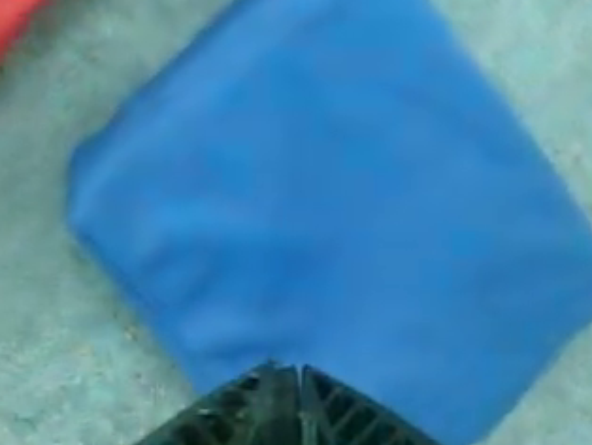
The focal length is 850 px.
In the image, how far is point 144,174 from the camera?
252 millimetres

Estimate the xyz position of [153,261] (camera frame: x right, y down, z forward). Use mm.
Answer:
(-42, 12, 256)

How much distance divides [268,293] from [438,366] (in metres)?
0.070

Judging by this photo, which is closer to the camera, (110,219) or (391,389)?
(110,219)

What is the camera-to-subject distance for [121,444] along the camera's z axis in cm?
29.5

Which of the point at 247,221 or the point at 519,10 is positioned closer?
the point at 247,221

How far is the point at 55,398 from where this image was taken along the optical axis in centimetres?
28.7

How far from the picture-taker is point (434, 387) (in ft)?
0.982

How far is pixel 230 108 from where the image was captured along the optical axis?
263 mm

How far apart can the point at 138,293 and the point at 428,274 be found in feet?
0.326

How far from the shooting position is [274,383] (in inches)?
5.12

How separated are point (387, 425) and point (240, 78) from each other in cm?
16.8

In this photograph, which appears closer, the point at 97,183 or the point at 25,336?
the point at 97,183

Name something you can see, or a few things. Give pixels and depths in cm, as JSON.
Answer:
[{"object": "folded blue shirt", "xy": [340, 195], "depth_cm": 27.9}]

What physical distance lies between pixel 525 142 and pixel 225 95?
110mm

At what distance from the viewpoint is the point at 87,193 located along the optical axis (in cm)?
24.7

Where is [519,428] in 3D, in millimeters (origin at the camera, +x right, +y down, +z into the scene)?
(93, 86, 348)

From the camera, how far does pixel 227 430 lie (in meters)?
0.118
